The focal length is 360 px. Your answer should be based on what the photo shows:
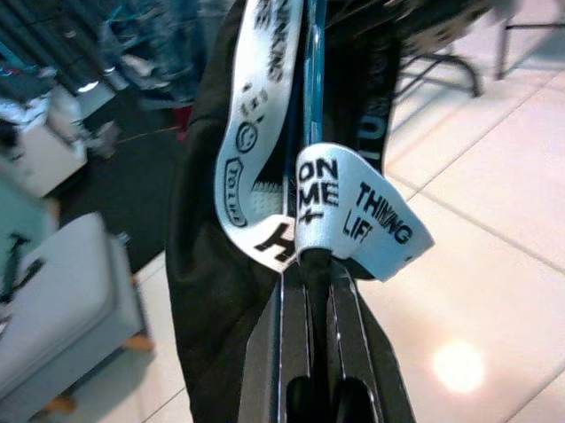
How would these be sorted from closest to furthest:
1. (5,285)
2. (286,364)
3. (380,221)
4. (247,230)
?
(286,364) < (380,221) < (247,230) < (5,285)

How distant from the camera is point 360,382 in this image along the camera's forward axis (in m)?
0.065

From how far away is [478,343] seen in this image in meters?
0.796

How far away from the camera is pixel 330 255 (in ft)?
0.317

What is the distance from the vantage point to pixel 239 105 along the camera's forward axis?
15.5cm

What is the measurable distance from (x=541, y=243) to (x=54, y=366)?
1.274 m

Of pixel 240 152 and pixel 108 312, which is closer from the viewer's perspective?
pixel 240 152

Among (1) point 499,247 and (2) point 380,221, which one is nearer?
(2) point 380,221

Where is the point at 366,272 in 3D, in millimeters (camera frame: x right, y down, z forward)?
(27, 20, 115)

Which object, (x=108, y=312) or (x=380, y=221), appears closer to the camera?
(x=380, y=221)

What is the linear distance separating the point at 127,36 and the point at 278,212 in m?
0.917

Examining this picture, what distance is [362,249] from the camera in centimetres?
11.0

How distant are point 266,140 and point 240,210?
32mm

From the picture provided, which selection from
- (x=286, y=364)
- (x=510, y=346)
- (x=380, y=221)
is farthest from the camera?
(x=510, y=346)

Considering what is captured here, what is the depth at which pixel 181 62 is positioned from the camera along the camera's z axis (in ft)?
2.719

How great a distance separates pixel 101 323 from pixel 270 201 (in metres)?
0.977

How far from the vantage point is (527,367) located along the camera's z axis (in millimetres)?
738

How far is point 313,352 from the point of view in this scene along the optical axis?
0.071m

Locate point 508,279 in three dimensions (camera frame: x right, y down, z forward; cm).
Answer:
(54.1, 16.3, 84.6)

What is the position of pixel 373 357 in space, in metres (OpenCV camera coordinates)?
(0.018, 0.028, 0.069)

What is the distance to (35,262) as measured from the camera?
1131mm

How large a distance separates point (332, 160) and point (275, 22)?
0.086 meters

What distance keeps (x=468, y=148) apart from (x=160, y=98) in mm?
939
